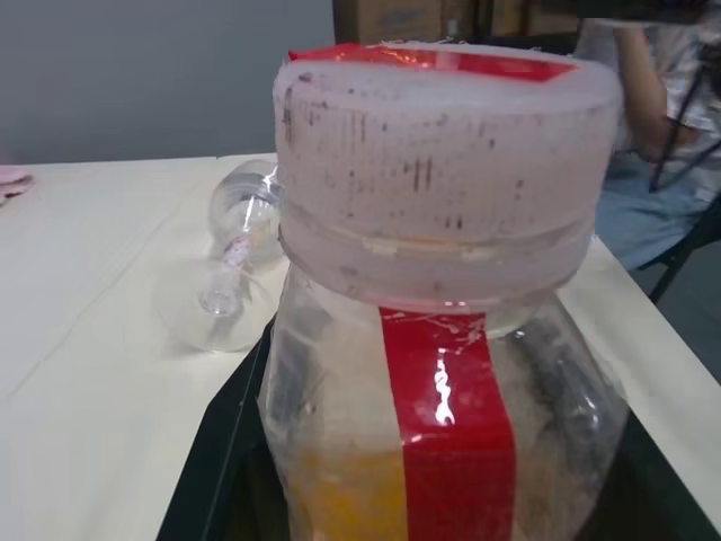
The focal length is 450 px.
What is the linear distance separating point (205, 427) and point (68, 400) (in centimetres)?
25.2

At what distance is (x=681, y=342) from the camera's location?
0.275 meters

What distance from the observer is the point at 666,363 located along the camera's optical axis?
26.0 cm

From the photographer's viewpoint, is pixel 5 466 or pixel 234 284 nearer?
pixel 5 466

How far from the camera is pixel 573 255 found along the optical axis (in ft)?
0.217

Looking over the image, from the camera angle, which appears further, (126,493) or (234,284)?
(234,284)

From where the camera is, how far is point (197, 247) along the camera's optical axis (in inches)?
15.55

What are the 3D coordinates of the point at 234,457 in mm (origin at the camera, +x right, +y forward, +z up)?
(-17, 59, -25)

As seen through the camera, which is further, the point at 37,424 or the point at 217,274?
the point at 217,274

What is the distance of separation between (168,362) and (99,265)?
16.3cm

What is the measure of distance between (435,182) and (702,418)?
0.251 metres

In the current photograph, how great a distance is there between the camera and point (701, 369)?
25.6cm

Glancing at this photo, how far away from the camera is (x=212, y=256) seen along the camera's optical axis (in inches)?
14.81

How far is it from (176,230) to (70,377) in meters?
0.187

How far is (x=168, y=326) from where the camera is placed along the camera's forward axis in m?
0.304

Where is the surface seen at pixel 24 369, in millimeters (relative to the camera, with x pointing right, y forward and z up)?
(-220, 285, -64)

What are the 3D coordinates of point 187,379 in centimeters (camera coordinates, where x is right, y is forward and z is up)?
(-10.5, 26.7, -6.5)

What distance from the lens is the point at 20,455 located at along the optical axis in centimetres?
23.0

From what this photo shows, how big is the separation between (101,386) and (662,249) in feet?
3.651

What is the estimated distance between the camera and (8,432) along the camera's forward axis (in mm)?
243

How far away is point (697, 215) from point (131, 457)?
1.118m

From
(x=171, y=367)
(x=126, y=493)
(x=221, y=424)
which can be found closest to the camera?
(x=221, y=424)

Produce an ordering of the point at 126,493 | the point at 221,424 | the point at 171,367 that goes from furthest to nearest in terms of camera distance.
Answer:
the point at 171,367 → the point at 126,493 → the point at 221,424
